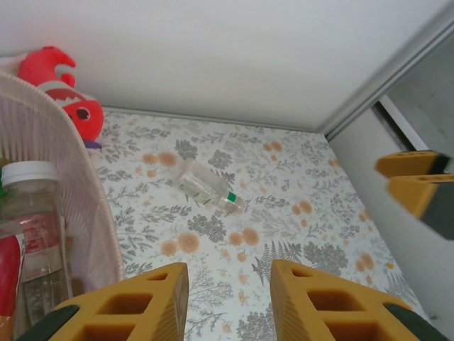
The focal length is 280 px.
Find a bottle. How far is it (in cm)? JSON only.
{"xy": [194, 179], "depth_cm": 55.4}
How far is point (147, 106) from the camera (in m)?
0.723
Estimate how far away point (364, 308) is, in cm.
6.1
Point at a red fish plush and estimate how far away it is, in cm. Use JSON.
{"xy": [37, 69], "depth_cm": 48.1}
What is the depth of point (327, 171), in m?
0.890
